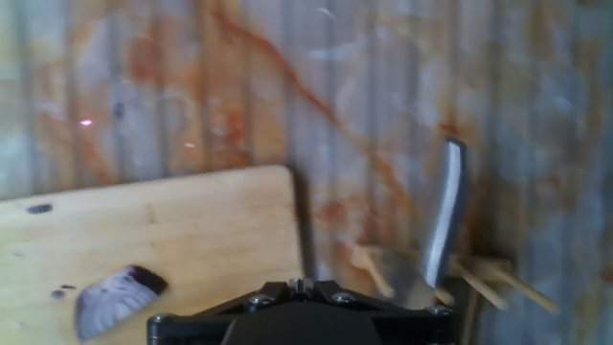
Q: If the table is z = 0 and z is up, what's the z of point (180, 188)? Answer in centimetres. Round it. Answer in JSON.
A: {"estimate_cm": 2}
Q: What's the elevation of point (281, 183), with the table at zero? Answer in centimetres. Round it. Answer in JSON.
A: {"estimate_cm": 2}
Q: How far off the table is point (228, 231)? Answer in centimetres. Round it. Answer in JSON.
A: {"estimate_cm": 2}
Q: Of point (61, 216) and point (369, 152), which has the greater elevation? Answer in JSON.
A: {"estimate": "point (61, 216)"}
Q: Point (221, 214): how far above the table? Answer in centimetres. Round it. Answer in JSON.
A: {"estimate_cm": 2}
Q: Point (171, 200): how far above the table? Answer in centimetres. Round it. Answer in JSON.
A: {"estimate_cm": 2}
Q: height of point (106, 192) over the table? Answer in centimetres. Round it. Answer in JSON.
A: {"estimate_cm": 2}
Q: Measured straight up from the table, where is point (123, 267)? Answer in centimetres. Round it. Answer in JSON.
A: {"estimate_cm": 2}
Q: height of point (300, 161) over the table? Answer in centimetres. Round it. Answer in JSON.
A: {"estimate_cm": 0}
